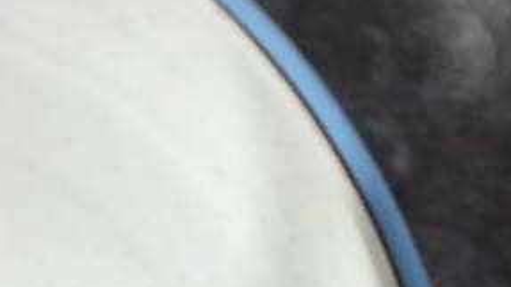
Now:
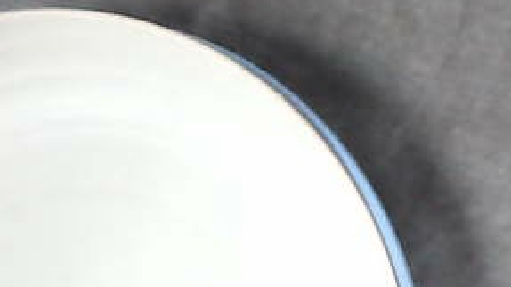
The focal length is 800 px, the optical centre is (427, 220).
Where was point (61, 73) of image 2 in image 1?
out of view
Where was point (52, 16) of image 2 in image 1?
out of view
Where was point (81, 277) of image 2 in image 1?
out of view
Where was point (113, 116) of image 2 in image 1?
out of view
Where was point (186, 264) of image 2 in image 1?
out of view
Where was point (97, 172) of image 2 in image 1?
out of view
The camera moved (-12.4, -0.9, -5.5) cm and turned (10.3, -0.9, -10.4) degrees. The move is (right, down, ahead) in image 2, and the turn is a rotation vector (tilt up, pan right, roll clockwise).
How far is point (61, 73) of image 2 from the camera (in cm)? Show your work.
In image 1: out of view, so can't triangulate
Depth by eye: about 22.6 cm
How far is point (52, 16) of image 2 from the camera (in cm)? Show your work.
In image 1: out of view, so can't triangulate
Depth by eye: about 21.5 cm
